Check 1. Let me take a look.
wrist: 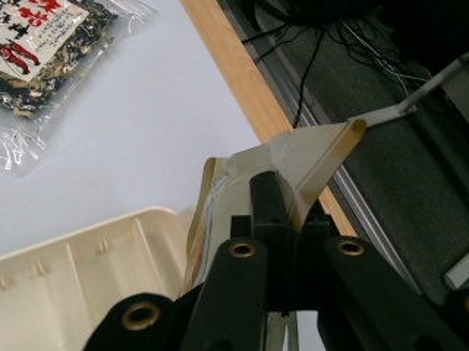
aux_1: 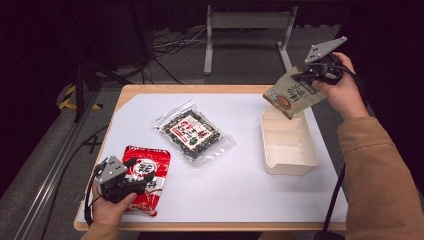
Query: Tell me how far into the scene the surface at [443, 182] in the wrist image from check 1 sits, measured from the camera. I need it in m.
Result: approximately 1.52 metres
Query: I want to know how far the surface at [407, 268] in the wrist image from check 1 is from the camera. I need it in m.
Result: approximately 1.26 metres
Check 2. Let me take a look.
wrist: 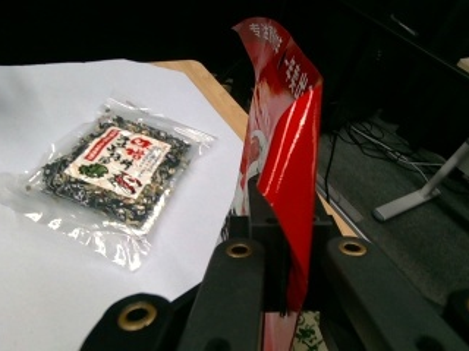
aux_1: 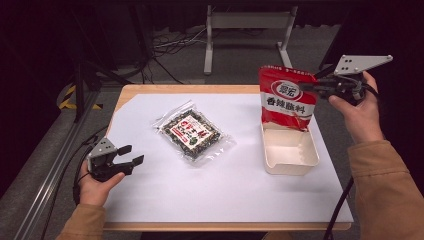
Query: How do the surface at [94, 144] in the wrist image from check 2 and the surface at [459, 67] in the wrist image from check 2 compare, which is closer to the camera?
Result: the surface at [94, 144] in the wrist image from check 2
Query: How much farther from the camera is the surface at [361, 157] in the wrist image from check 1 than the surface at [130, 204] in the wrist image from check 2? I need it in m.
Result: 0.99 metres
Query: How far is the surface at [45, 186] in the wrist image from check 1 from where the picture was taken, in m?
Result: approximately 0.30 metres
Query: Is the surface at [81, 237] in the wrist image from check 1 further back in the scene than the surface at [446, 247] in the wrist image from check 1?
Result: no
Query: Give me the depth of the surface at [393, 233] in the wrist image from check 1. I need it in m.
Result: approximately 1.30 metres
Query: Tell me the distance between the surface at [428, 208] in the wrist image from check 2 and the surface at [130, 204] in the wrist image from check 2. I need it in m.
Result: approximately 1.66 metres
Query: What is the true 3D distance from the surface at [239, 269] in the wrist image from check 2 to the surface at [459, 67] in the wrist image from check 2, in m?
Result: approximately 1.13 metres
